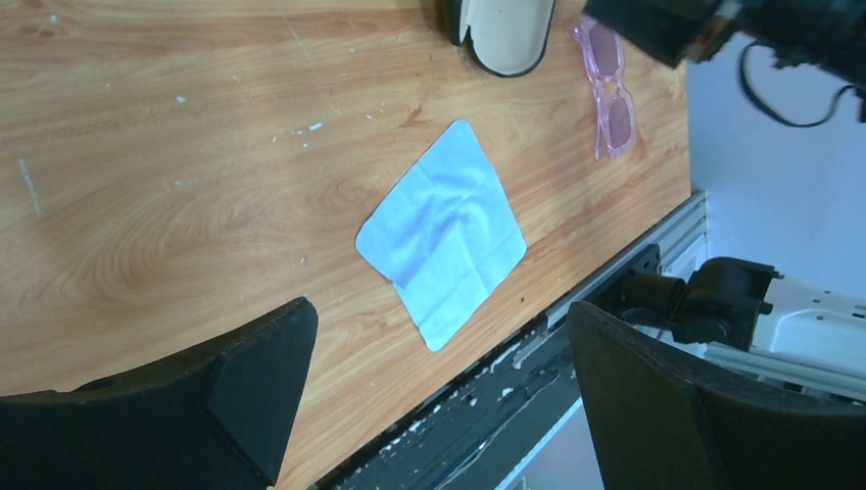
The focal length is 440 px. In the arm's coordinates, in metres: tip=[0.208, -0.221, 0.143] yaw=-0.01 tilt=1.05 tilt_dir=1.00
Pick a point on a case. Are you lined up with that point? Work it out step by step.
Case: pixel (503, 26)
Where the gripper would land, going straight down: (278, 270)
Offset right in the image ≈ 0.156 m
Offset up in the image ≈ 0.176 m
Image right, in the arm's axes = (cos(yaw), sin(yaw)) = (cos(-0.01), sin(-0.01)) = (1.000, -0.010)
Image up, in the arm's axes = (-sin(yaw), cos(yaw)) = (0.010, 1.000)
Move = offset right × image right + offset up × image up = 0.156 × (1.000, -0.010) + 0.176 × (0.010, 1.000) = (0.158, 0.174) m
Target = tip + move = (0.208, -0.221) + (0.158, 0.174) = (0.366, -0.047) m
Distance to move = √(0.158² + 0.174²) = 0.235 m
Lined up (within 0.02 m)? 0.235 ≥ 0.02, so no
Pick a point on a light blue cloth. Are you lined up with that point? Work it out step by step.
Light blue cloth: pixel (440, 240)
Where the gripper would land, going straight down: (278, 270)
Offset right in the image ≈ 0.123 m
Offset up in the image ≈ 0.016 m
Image right, in the arm's axes = (cos(yaw), sin(yaw)) = (cos(-0.01), sin(-0.01)) = (1.000, -0.010)
Image up, in the arm's axes = (-sin(yaw), cos(yaw)) = (0.010, 1.000)
Move = offset right × image right + offset up × image up = 0.123 × (1.000, -0.010) + 0.016 × (0.010, 1.000) = (0.123, 0.015) m
Target = tip + move = (0.208, -0.221) + (0.123, 0.015) = (0.331, -0.206) m
Distance to move = √(0.123² + 0.015²) = 0.124 m
Lined up (within 0.02 m)? 0.124 ≥ 0.02, so no
